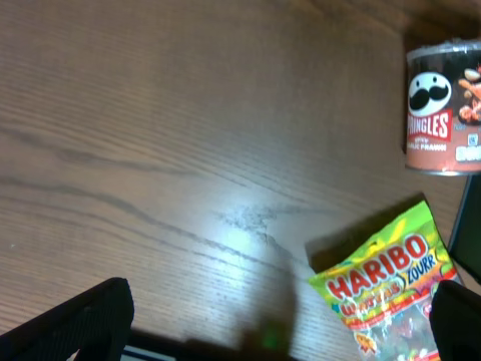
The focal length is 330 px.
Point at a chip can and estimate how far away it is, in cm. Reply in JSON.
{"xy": [453, 68], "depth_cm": 24.7}
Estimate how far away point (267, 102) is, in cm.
32.3
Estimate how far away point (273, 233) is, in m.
0.349
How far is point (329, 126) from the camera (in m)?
0.324
